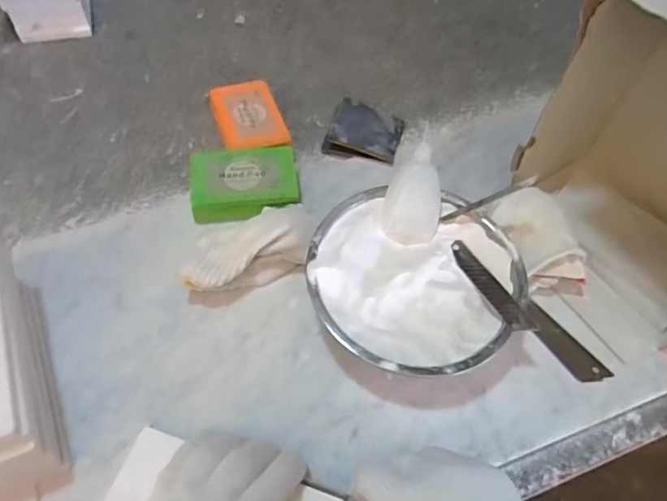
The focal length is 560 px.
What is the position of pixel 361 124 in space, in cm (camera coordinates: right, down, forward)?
(2.8, -12.8, 56.7)

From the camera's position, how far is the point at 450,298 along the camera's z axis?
1.397ft

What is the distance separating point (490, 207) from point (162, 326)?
29.4cm

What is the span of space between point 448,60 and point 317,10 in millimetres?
180

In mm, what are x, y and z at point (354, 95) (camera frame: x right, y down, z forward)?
(24, -173, 621)

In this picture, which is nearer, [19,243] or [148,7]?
[19,243]

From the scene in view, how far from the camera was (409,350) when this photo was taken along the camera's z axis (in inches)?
15.70

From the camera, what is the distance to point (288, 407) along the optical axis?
415 mm

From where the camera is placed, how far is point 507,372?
0.441m

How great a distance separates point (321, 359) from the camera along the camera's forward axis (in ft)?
1.429

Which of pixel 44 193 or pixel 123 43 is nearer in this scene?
pixel 44 193

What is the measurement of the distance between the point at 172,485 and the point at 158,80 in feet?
1.435

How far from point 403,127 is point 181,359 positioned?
329 mm

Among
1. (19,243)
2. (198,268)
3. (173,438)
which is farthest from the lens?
(19,243)

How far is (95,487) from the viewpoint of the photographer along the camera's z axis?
0.378 meters

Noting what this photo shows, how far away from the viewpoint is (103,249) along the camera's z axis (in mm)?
480

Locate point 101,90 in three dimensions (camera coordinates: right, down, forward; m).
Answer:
(-0.249, -0.171, 0.596)

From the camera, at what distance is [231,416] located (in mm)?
408

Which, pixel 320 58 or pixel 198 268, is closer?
pixel 198 268

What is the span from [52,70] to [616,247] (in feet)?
2.023

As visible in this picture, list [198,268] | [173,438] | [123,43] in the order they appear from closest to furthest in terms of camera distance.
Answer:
[173,438] < [198,268] < [123,43]

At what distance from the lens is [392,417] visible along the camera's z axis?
16.36 inches

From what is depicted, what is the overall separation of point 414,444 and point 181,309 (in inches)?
8.29
